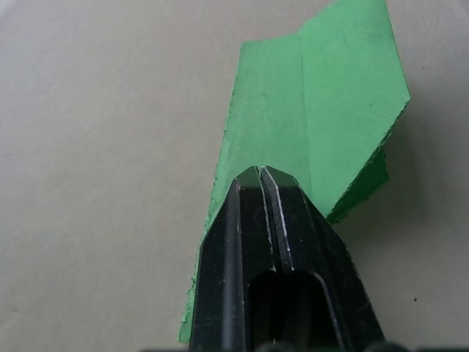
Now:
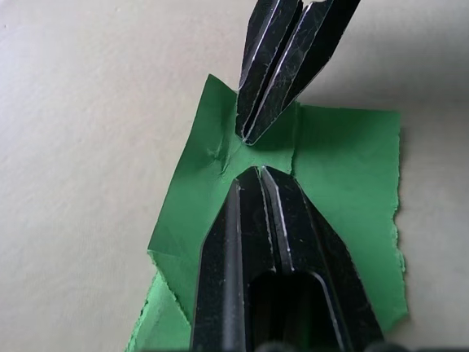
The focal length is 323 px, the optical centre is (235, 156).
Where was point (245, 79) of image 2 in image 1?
moved
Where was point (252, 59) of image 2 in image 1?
moved
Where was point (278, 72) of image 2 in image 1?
moved
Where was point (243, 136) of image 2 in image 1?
moved
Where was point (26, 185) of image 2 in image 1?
[90, 88]
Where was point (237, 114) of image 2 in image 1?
moved
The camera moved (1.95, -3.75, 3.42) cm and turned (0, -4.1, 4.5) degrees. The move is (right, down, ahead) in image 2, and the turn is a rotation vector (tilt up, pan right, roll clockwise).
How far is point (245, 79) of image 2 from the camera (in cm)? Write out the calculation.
Same point in image 1: it moved, so can't triangulate
Estimated depth: about 11.9 cm
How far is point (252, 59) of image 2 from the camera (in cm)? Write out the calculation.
Same point in image 1: it moved, so can't triangulate
Estimated depth: about 11.6 cm
